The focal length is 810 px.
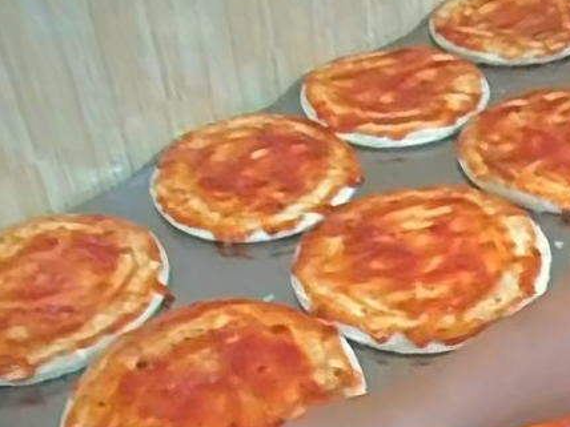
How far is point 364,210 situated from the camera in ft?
2.390

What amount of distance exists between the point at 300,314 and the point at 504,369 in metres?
0.300

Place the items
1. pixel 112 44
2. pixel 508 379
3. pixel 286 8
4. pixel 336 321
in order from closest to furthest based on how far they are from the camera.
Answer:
pixel 508 379 < pixel 336 321 < pixel 112 44 < pixel 286 8

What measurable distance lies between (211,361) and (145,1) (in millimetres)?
416

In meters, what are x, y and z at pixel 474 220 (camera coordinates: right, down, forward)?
(0.160, 0.006, 0.684)

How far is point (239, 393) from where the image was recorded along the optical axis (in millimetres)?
560

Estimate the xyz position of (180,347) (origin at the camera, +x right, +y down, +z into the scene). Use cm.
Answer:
(-7.7, 10.0, 60.4)

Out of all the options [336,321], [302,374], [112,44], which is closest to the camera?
[302,374]

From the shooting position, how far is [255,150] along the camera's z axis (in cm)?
84.0

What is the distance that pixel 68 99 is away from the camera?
82.2 centimetres

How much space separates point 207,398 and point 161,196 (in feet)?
0.967

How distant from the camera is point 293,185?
2.561ft

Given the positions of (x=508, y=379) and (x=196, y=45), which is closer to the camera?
(x=508, y=379)

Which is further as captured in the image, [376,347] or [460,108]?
[460,108]

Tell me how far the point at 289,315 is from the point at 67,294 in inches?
7.63

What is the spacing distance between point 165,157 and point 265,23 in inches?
8.21

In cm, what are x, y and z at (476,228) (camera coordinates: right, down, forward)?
(15.9, 1.2, 67.7)

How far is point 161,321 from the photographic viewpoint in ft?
2.067

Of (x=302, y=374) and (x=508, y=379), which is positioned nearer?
(x=508, y=379)

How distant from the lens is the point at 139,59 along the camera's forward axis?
85.8 centimetres

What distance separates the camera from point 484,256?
647 mm

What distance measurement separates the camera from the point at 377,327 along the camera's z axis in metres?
0.606

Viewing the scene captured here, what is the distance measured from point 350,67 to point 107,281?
1.417 ft
